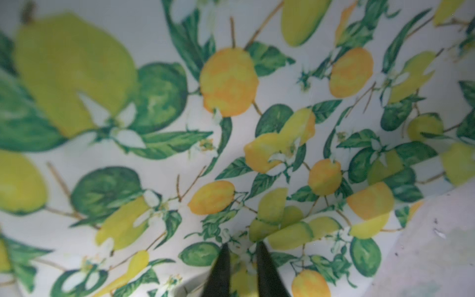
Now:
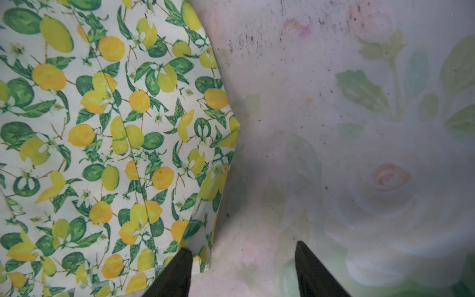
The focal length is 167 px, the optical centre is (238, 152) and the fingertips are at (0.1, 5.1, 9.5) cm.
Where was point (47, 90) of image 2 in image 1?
[211, 110]
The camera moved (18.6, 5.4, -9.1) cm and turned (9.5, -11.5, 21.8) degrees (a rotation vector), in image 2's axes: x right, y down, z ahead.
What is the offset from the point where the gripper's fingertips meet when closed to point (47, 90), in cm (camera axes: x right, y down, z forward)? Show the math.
Same point in image 1: (211, 110)
Lens distortion: small
With the camera's turn undone = (211, 110) rotated by (-9.5, 11.5, -21.8) degrees = (236, 145)
Shift in x = 236 - 47 = 189 px
Pixels from centre = 236 - 238 = -2 px
Depth = (focal length * move right - pixels from centre * move ahead) / shift = (167 * 18.6 - (-2) * (-9.1)) / 189 = (3106.2 - 18.2) / 189 = 3088 / 189 = 16.3 cm
Right of the camera: about -18.7 cm
Down from the camera: about -5.7 cm
From the fingertips = (right, down, depth) - fingertips = (-18.7, -5.7, 16.3) - (0.1, 5.1, 9.5) = (-18.8, -10.8, 6.8) cm
If I closed now, would that point be between the fingertips? no
